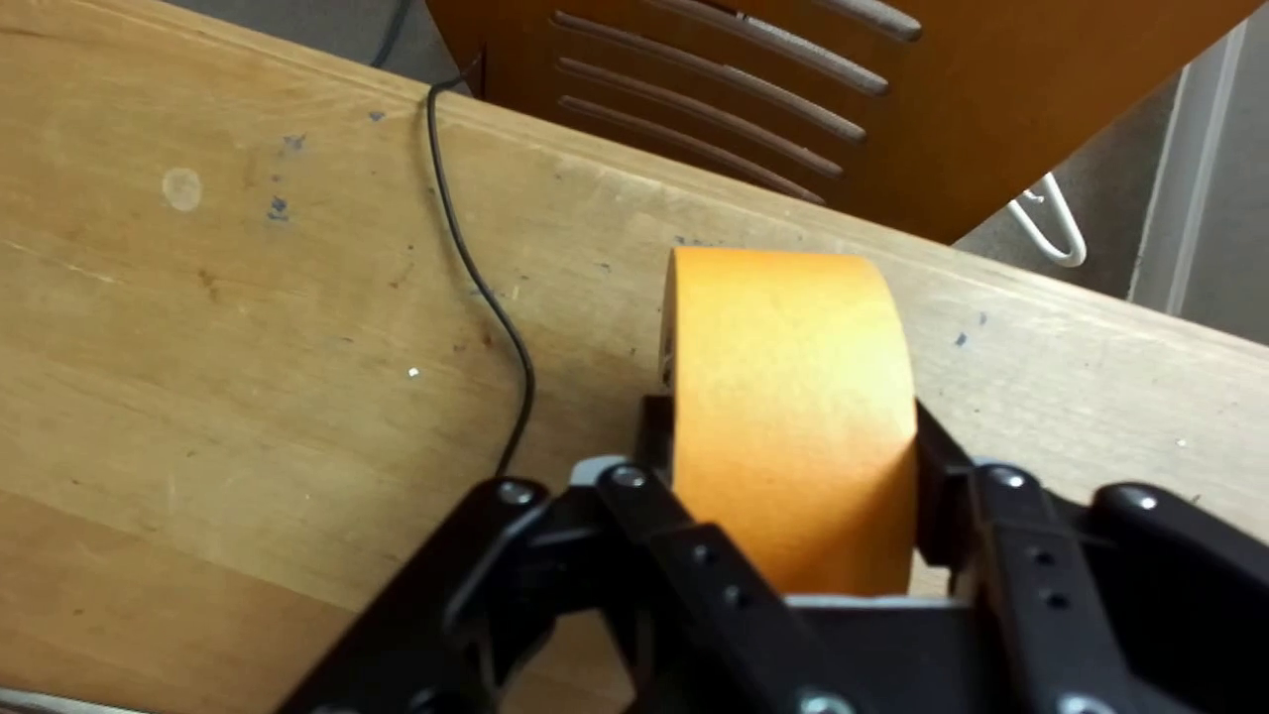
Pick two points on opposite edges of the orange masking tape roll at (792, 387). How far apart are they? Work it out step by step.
True size ≈ 4.9 cm
Edge pixels: (672, 421), (915, 421)
Size in pixels = 915 - 672 = 243 px
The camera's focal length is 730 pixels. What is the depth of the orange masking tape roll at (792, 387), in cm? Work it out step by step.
Depth = focal length · true size / size in pixels = 730 · 4.9 / 243 = 14.7 cm
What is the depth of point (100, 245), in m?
0.265
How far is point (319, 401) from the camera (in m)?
0.260
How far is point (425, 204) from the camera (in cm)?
26.9
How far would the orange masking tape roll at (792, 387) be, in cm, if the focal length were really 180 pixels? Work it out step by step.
Depth = focal length · true size / size in pixels = 180 · 4.9 / 243 = 3.6 cm
